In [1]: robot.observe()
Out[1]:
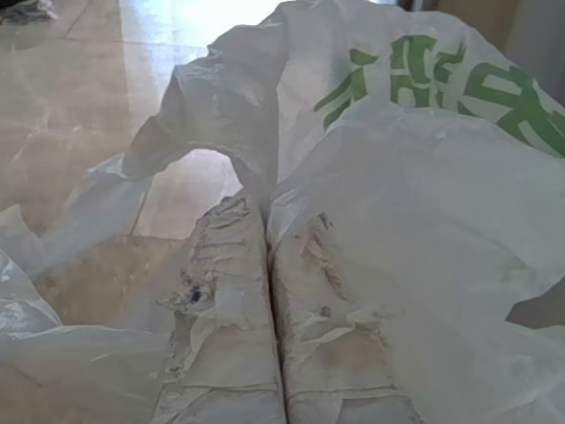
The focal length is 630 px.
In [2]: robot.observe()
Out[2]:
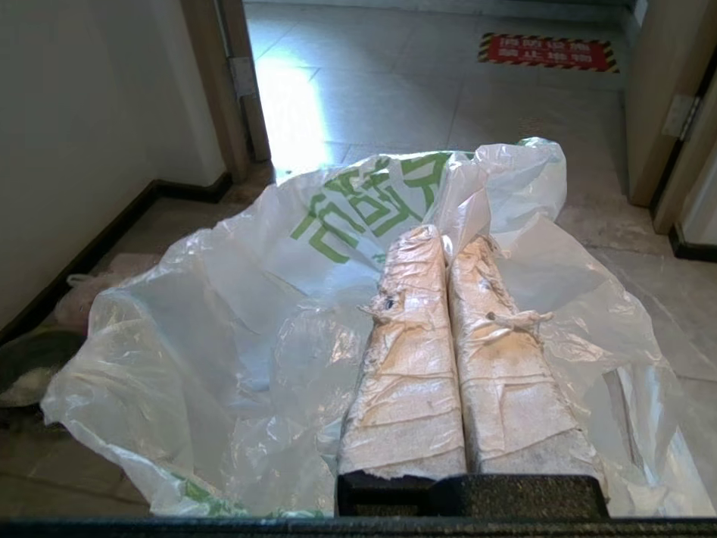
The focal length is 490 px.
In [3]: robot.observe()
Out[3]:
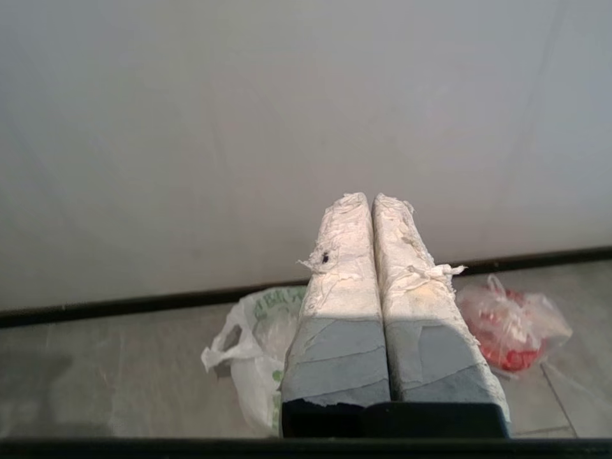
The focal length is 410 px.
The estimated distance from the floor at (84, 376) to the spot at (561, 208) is 1.06 m.
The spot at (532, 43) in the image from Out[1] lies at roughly 0.64 m from the camera.
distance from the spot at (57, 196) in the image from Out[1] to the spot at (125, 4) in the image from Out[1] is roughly 1.00 m
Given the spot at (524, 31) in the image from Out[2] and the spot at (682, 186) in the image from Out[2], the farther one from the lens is the spot at (524, 31) in the image from Out[2].
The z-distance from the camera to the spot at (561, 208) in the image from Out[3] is 0.85 m.
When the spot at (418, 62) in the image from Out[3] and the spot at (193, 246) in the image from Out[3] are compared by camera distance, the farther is the spot at (193, 246) in the image from Out[3].
